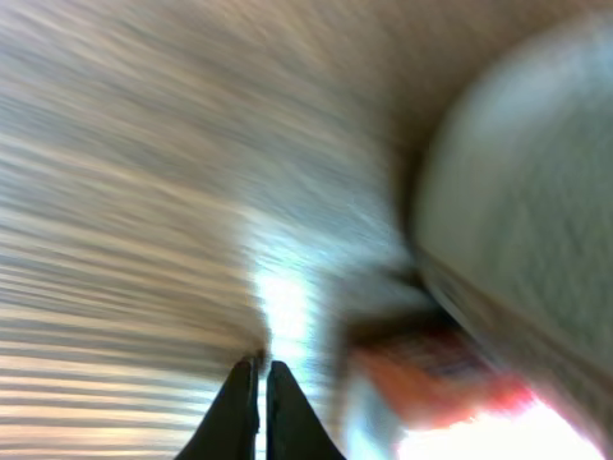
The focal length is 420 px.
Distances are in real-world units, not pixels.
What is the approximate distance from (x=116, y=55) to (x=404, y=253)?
71mm

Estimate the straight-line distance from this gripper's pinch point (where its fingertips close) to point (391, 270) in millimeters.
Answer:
39

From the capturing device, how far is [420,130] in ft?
0.276

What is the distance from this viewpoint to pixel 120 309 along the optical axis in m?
0.078

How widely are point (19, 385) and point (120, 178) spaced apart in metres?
0.049

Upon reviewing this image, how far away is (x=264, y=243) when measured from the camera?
0.272 ft

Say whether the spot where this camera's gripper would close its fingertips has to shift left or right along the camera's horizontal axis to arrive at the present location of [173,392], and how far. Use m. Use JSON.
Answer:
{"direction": "left", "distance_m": 0.020}

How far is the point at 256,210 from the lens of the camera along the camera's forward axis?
0.258ft

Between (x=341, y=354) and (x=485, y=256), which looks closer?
(x=485, y=256)

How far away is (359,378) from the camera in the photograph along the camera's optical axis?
100mm

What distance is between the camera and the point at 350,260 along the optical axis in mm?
93

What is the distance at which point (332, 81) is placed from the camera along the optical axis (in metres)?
0.073

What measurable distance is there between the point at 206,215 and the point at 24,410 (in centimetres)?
5.7

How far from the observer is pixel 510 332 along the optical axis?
70 millimetres

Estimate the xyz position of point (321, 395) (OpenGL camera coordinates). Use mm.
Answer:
(4, -44, -110)

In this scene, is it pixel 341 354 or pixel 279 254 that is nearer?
pixel 279 254

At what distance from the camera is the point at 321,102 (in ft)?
0.243

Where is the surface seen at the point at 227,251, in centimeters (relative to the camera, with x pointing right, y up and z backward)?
(-1.6, -0.4, -8.0)

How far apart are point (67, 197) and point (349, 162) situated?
51 mm

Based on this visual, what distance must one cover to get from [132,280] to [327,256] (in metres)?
0.040

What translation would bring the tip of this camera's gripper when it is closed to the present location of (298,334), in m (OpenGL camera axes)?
(0.008, 0.010, -0.003)

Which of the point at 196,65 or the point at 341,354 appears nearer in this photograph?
the point at 196,65

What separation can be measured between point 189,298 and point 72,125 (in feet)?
0.128

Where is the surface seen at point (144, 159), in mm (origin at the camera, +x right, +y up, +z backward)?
(-27, 12, -67)

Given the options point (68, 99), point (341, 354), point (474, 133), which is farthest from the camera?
point (341, 354)

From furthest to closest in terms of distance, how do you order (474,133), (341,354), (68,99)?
(341,354)
(474,133)
(68,99)
